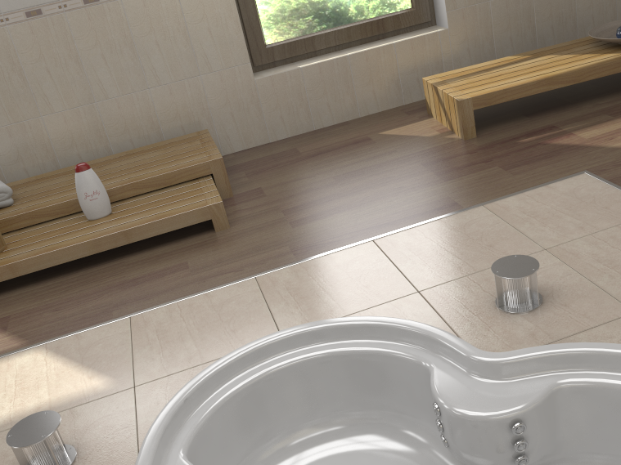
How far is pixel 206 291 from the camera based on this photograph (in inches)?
113

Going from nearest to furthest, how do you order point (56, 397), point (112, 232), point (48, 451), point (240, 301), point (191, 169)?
point (48, 451) < point (56, 397) < point (240, 301) < point (112, 232) < point (191, 169)

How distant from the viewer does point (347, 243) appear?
298cm

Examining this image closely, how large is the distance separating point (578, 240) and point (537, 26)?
2.52 m

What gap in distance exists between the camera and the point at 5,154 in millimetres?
4129

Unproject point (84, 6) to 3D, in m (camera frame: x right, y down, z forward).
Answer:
(-1.21, -1.22, 3.95)

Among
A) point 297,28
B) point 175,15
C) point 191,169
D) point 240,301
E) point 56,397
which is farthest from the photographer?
point 297,28

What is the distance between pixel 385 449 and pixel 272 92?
2.56 meters

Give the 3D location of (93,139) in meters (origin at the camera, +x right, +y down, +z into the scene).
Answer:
(-1.24, -0.54, 4.21)

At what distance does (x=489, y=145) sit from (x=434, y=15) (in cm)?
139

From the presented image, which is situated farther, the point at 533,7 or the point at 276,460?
the point at 533,7

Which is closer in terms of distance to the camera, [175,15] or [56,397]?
[56,397]

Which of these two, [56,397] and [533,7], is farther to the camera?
[533,7]

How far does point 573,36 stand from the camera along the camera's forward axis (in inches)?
187

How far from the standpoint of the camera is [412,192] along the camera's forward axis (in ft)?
10.9

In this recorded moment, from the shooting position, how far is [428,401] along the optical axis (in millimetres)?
2303

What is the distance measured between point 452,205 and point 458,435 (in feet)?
4.20

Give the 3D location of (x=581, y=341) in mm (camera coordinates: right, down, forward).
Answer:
(784, 315, 2072)

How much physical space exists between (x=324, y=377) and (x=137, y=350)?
0.67 metres

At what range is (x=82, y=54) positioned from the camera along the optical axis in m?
4.04

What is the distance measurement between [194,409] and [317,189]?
62.8 inches

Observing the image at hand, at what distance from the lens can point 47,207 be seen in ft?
11.6

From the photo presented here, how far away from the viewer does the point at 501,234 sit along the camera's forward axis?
109 inches
